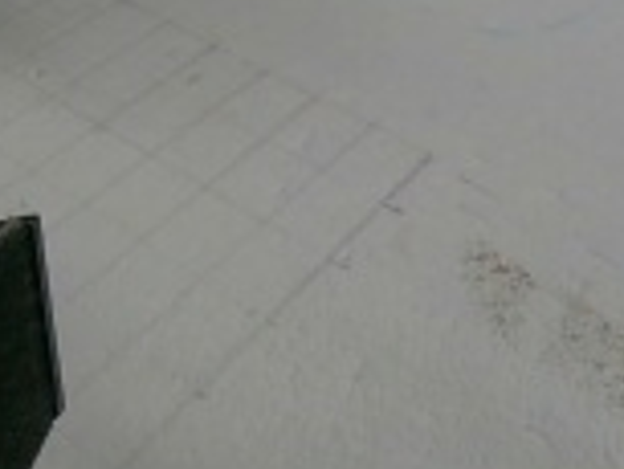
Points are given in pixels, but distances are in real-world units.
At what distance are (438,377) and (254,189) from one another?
0.072 meters

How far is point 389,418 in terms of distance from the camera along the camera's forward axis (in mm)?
188

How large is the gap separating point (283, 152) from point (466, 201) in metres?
0.052

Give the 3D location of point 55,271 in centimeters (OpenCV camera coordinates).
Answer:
(-6.1, 0.9, 21.3)

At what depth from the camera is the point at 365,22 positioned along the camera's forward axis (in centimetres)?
28.7

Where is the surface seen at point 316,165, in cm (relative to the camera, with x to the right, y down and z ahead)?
(0.1, -1.9, 24.0)

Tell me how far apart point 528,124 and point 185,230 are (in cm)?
10.5

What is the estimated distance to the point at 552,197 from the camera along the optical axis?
0.235m

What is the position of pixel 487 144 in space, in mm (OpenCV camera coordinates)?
(50, -25, 248)

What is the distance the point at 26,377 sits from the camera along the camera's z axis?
0.314 feet

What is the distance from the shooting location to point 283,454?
182 millimetres

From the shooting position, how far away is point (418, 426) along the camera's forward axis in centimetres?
18.7

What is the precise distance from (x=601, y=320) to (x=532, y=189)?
45mm

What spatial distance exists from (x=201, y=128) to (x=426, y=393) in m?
0.102

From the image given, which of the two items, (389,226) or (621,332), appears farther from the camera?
(389,226)

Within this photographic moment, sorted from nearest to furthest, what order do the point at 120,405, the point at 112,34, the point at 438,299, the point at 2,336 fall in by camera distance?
the point at 2,336 < the point at 120,405 < the point at 438,299 < the point at 112,34

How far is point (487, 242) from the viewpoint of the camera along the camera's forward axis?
0.732 feet

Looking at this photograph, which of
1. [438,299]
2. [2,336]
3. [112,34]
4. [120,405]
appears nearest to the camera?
[2,336]

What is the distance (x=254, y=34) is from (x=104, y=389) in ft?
0.439

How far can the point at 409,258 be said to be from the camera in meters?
0.219

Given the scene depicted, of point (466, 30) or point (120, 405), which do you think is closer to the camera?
point (120, 405)

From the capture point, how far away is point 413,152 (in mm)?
245

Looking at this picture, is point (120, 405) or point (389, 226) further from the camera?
point (389, 226)
